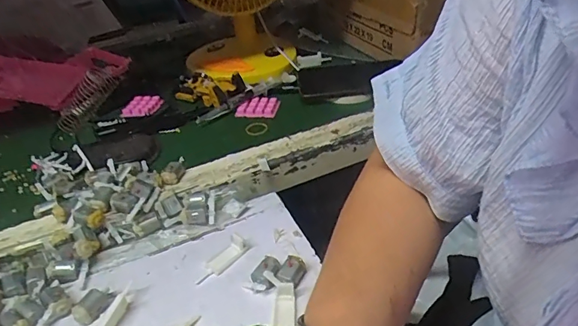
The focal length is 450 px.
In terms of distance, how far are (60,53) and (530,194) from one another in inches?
33.85

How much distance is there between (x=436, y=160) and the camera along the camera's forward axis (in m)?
0.307

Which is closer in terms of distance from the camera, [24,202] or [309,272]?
[309,272]

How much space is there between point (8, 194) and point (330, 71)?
49.2 cm

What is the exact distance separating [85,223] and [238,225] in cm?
15.5

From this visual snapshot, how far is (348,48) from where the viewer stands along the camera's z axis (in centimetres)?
83.2

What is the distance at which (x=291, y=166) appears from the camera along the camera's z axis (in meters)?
0.552

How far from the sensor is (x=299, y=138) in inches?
22.64

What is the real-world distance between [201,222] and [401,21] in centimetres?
51.7

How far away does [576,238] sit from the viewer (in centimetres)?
23.2

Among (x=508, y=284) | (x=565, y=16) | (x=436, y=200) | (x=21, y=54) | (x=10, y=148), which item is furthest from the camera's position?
(x=21, y=54)

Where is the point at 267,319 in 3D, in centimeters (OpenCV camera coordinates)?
(-1.9, 13.4, 38.5)

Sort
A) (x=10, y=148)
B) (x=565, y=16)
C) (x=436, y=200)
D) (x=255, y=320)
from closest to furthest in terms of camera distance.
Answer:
(x=565, y=16)
(x=436, y=200)
(x=255, y=320)
(x=10, y=148)

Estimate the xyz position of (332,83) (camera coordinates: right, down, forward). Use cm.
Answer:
(6.8, -12.5, 70.3)

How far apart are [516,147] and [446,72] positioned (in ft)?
0.244

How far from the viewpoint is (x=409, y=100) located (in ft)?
1.070

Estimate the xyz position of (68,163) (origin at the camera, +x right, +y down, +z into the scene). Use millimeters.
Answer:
(-282, 1, 573)

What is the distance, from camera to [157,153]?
590 mm

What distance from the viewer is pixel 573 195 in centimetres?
22.8

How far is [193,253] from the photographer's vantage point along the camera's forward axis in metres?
0.452

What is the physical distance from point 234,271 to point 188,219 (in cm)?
8.5

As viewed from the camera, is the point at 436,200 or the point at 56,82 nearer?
the point at 436,200

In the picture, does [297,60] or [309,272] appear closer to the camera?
[309,272]
